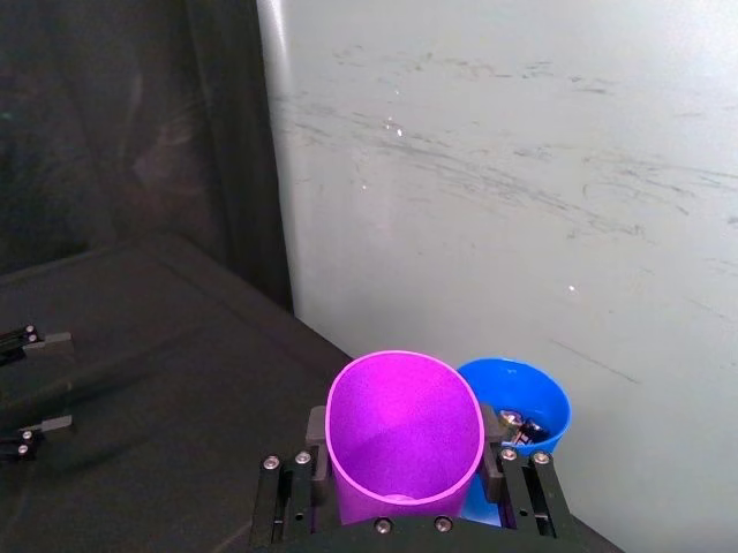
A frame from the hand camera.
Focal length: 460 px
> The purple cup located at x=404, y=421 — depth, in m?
0.174 metres
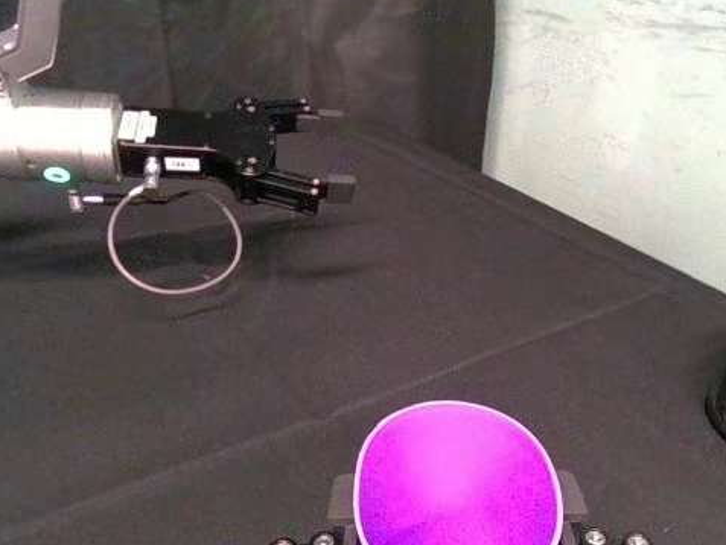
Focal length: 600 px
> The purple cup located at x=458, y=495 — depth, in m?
0.167 metres
